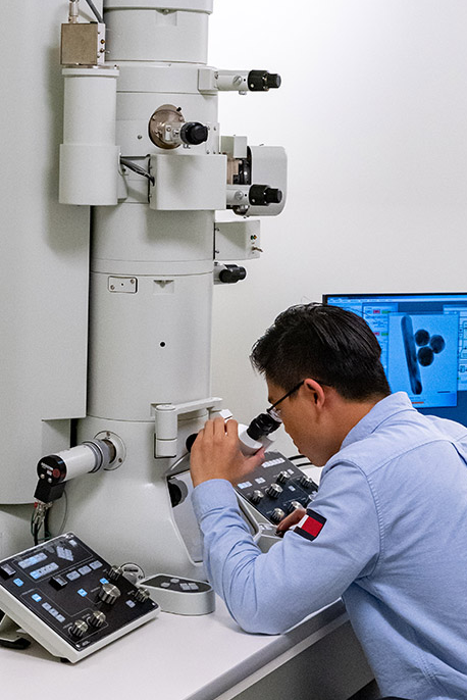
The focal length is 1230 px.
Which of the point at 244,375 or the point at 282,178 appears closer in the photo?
the point at 282,178

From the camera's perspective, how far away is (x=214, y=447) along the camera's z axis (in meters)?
2.00

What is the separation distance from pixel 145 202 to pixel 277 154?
0.34 meters

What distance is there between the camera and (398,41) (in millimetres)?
4102

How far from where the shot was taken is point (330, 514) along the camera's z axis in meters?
1.78

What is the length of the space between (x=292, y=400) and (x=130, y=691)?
56cm

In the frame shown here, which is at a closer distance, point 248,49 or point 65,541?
point 65,541

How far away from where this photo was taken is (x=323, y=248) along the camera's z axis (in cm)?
430

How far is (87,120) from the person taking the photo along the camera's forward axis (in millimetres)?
1952

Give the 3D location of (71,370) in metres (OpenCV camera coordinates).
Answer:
(-0.28, 0.04, 2.10)

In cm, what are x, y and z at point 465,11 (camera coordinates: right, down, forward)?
(75, -109, 397)

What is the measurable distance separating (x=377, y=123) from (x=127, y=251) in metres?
2.28

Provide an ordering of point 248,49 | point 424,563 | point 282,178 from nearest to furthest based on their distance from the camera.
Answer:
point 424,563 → point 282,178 → point 248,49

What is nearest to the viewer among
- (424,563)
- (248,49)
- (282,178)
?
(424,563)

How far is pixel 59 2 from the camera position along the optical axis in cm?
200

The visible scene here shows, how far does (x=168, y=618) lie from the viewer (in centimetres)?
193

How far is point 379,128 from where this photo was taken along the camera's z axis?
4171 millimetres

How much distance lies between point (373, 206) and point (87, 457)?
2393mm

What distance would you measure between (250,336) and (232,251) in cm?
224

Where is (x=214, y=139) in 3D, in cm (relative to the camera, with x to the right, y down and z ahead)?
(-3, -36, 213)

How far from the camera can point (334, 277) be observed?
4.29m

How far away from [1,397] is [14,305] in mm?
157

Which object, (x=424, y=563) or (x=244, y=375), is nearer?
(x=424, y=563)
